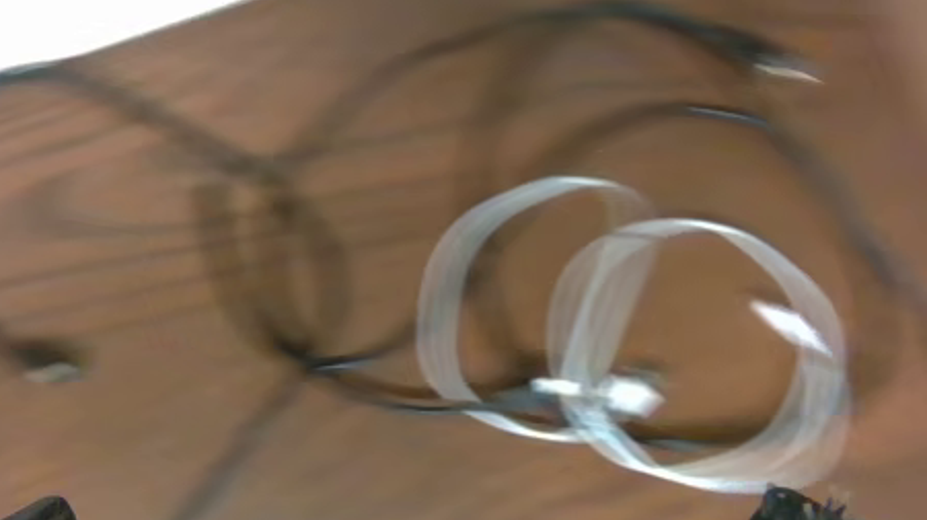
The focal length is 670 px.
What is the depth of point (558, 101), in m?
0.35
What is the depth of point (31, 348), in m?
0.35
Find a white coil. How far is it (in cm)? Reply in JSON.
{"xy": [786, 457], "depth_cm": 32.3}
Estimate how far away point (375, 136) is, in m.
0.36
